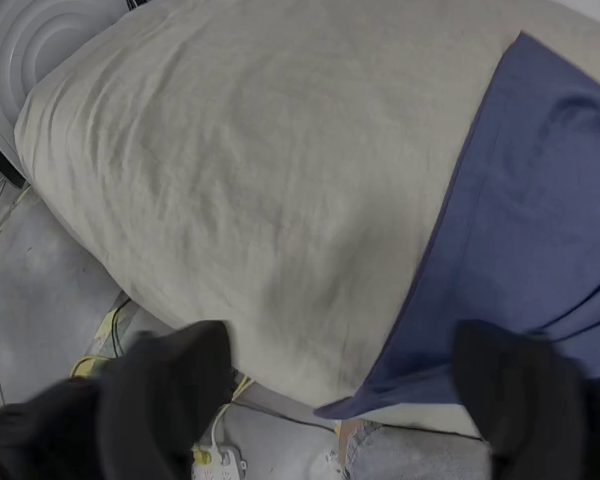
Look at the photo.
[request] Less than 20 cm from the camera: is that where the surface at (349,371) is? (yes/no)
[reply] Yes
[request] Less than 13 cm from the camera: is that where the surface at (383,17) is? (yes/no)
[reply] No
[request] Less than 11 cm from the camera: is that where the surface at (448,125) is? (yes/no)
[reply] No
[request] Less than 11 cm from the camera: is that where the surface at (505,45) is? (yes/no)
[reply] No
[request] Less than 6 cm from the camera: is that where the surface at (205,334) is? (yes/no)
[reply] No
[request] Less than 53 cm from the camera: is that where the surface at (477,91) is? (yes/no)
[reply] Yes
